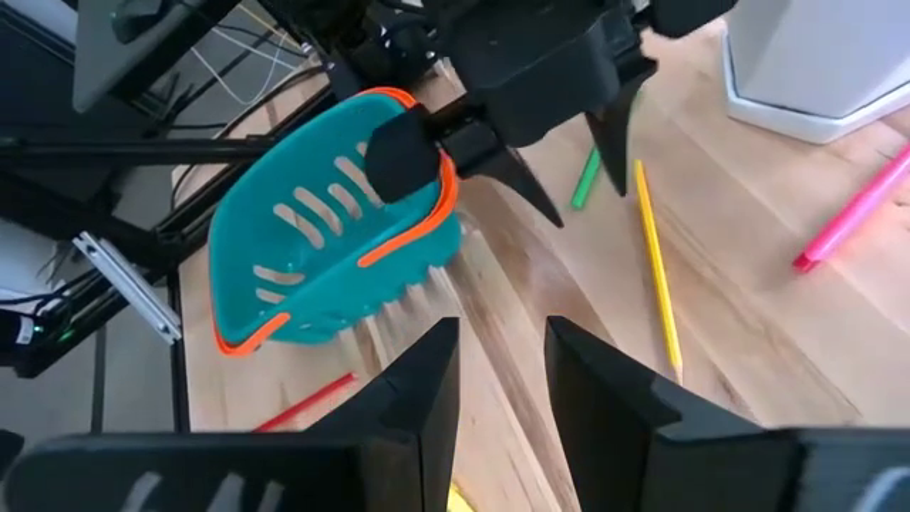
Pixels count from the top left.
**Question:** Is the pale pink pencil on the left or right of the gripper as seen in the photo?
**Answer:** right

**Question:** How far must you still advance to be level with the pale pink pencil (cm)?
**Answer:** 18.0 cm

